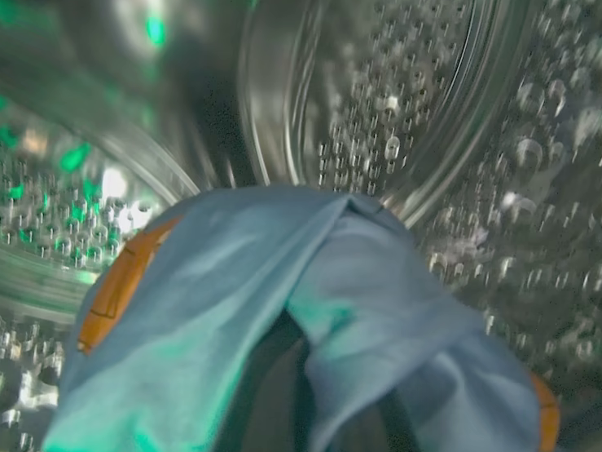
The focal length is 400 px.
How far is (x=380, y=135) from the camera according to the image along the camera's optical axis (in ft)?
0.991

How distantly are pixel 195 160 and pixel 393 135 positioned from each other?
0.149 metres

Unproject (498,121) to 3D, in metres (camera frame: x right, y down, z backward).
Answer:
(0.130, -0.069, -0.258)

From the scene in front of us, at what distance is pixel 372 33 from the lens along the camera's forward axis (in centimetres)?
26.6

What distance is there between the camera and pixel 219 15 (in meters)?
0.226

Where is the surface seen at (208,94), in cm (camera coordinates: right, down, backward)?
(-5.9, -8.3, -25.2)

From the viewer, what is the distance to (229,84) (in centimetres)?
25.0

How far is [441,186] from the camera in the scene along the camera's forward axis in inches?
11.26

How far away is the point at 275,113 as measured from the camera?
0.883 ft

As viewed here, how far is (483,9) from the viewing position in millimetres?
263

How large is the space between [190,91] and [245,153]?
5.3 cm

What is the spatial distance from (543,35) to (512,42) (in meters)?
0.021

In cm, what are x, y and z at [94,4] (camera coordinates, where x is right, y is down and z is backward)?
(-11.3, -12.1, -21.5)

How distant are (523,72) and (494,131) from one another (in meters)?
0.040

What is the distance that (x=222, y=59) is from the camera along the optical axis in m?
0.241

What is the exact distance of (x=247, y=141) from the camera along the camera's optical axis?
273mm

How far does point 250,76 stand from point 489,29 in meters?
0.164

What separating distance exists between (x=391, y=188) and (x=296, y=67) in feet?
0.383
